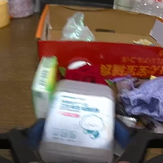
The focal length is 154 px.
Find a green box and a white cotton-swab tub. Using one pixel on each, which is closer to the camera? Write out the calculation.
Green box: pixel (44, 79), depth ≈ 15.7 cm
White cotton-swab tub: pixel (80, 118), depth ≈ 12.5 cm
Depths: 12.5 < 15.7
Closer: white cotton-swab tub
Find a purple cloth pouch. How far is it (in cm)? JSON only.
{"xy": [158, 101], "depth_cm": 15.4}
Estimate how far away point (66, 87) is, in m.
0.15
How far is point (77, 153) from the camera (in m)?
0.11
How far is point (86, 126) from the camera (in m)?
0.12
